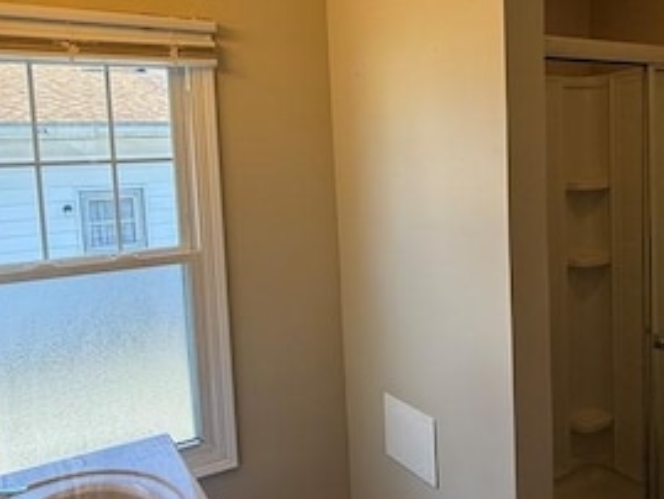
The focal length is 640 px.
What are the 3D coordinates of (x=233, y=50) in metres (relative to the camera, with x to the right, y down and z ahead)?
(-0.30, -0.64, 2.06)

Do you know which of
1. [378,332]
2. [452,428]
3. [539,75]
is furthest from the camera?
[378,332]

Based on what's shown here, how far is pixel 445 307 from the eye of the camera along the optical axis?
1751 mm

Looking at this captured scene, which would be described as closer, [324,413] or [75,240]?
[75,240]

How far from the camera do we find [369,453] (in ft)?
7.41

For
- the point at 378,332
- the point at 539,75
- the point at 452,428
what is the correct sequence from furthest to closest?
the point at 378,332, the point at 452,428, the point at 539,75

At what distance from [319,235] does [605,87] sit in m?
1.17

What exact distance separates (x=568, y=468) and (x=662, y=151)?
4.95ft

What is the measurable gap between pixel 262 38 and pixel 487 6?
89cm

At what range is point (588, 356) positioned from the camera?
2.61 meters

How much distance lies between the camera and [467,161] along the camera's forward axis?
5.17 feet

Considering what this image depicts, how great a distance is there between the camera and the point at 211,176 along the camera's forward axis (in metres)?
2.07

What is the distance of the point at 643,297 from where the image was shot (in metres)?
2.04

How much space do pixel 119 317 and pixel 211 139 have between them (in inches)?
24.6

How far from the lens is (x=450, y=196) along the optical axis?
1666 millimetres

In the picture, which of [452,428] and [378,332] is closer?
[452,428]

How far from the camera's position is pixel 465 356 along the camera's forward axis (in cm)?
169

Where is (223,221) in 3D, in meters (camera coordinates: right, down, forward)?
(-0.33, -0.10, 2.12)

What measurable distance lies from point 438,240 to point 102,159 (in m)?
1.03

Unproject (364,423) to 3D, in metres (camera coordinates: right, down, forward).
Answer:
(0.13, 0.60, 2.28)

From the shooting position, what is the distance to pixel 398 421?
2.03 metres

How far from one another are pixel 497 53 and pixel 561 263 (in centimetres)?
67
